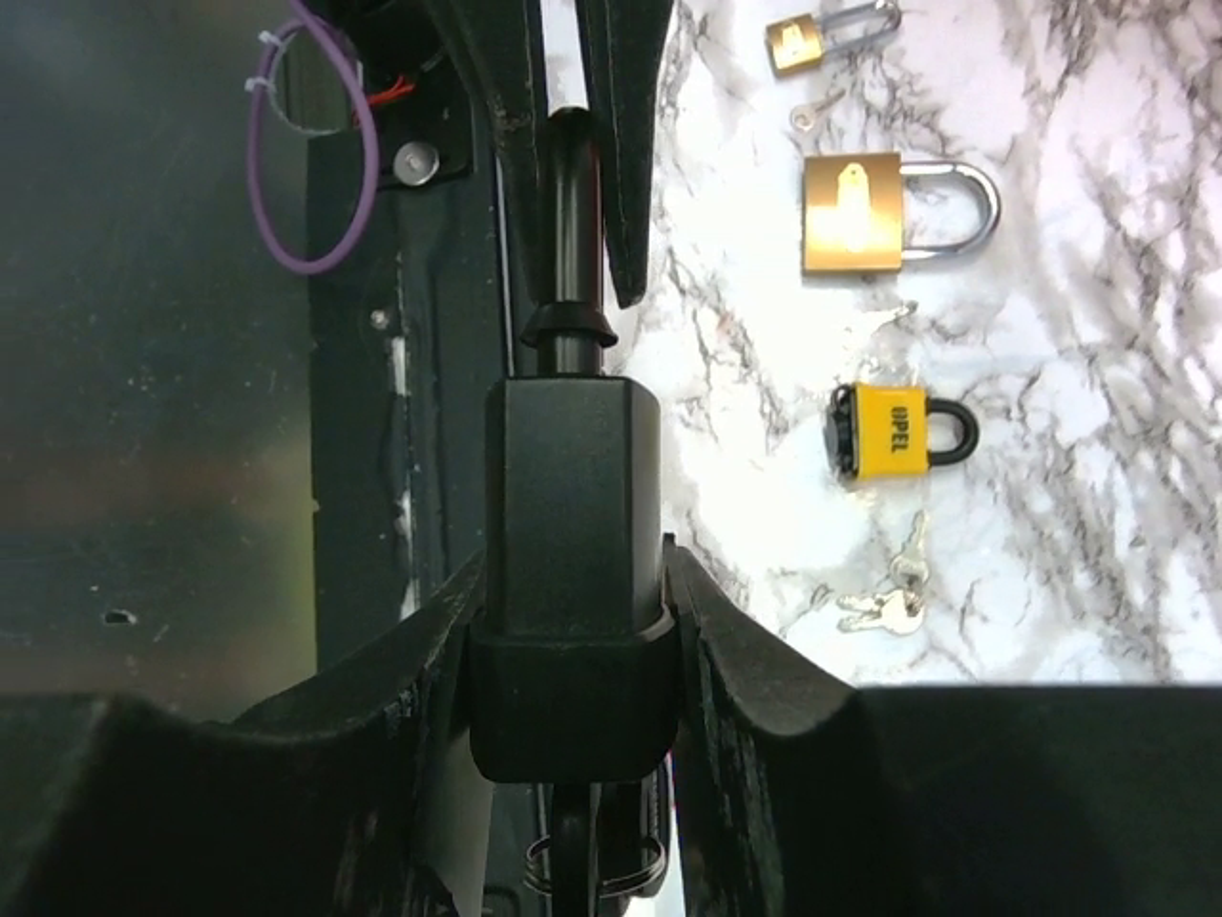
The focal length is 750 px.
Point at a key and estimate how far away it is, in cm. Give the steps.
Position in the image: (898, 612)
Edges: (856, 612), (923, 612)
Apparent size = 923 - 856 = 67 px
True size ≈ 3.2 cm
Depth = focal length × true size / apparent size = 750 × 3.2 / 67 = 35.8 cm
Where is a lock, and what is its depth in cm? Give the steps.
Position in the image: (850, 191)
Edges: (805, 214), (1000, 209)
Apparent size = √((1000 - 805)² + (214 - 209)²) = 195 px
True size ≈ 10.3 cm
Depth = focal length × true size / apparent size = 750 × 10.3 / 195 = 39.6 cm
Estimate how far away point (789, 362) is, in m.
0.404
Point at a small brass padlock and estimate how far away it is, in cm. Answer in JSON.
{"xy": [799, 42], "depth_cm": 42.6}
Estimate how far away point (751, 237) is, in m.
0.420
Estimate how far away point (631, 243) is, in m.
0.123
